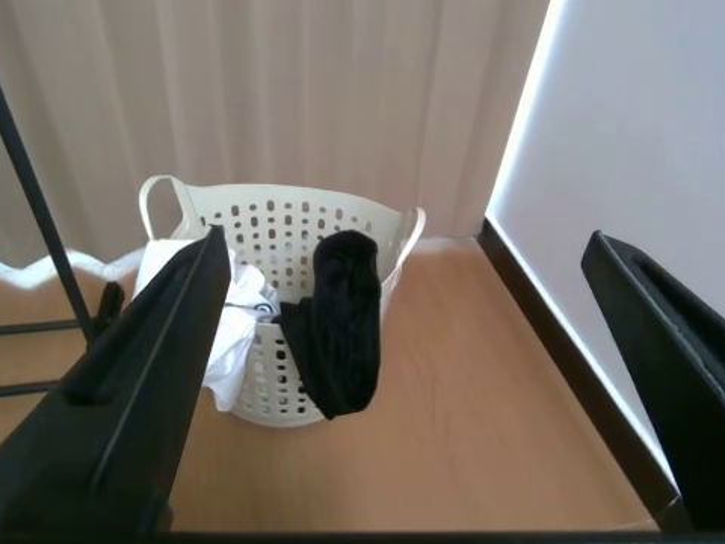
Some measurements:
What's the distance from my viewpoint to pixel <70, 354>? Its depth is about 101.8 cm.
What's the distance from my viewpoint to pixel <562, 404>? Its depth is about 102.6 cm.
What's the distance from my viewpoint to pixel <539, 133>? Its depth is about 110.6 cm.
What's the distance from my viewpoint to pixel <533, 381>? Its depth is about 106.6 cm.
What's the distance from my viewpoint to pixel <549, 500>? Its depth is about 86.4 cm.
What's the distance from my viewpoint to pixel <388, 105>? Its depth is about 109.6 cm.
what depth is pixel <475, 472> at I'd estimate 89.4 cm.
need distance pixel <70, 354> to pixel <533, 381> Best guess: 98.7 cm.
